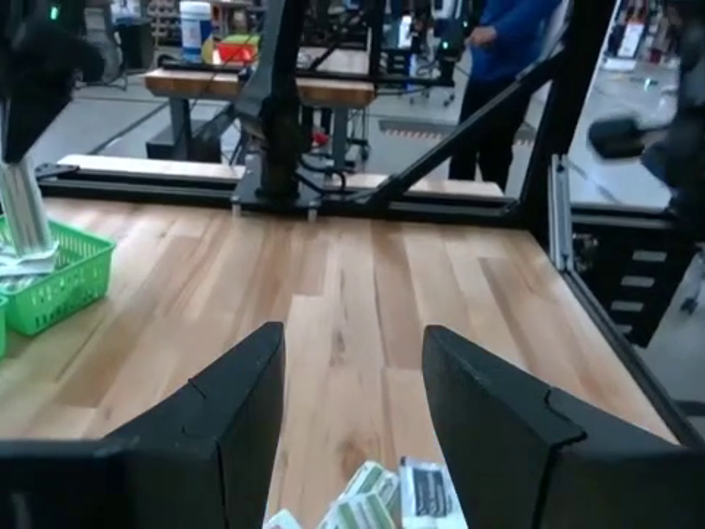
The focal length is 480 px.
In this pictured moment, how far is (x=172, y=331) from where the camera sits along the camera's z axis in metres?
0.437

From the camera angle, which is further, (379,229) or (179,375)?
(379,229)

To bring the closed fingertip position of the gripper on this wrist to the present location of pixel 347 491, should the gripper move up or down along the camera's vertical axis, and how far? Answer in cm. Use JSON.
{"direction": "down", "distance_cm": 13.0}

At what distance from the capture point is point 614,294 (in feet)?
2.382

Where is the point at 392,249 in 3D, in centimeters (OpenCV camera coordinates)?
(5.0, -2.0, 61.3)

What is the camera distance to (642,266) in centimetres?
70.5

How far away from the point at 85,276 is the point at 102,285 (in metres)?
0.027

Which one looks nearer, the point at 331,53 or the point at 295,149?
the point at 295,149

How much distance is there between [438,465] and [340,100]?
4.554ft

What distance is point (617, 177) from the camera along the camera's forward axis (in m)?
3.124

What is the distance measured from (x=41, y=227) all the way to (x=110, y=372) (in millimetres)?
171

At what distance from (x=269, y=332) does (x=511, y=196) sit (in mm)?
703

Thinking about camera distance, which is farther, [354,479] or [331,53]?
[331,53]

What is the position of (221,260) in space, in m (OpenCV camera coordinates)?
(-0.156, -0.004, 0.554)

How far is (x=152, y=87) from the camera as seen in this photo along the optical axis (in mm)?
1563

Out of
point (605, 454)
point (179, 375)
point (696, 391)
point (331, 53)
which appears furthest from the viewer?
point (331, 53)

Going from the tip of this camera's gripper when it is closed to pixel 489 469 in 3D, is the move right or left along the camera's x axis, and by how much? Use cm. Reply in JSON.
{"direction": "right", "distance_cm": 2.0}

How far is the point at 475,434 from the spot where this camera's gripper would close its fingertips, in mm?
35

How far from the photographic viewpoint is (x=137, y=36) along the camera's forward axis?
481.3cm

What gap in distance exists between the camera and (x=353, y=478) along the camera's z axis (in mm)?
321

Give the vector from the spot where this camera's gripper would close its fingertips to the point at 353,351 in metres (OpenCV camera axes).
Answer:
(-0.002, 0.060, 0.326)

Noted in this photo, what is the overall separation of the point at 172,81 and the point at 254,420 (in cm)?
172.1

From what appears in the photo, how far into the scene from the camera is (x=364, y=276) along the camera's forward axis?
1.796 feet

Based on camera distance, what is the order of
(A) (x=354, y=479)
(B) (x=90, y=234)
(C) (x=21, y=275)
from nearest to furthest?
(A) (x=354, y=479) → (C) (x=21, y=275) → (B) (x=90, y=234)

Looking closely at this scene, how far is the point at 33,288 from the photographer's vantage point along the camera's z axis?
386mm

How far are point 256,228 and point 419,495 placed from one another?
417 millimetres

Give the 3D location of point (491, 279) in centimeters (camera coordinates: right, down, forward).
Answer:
(16.0, 1.8, 56.7)
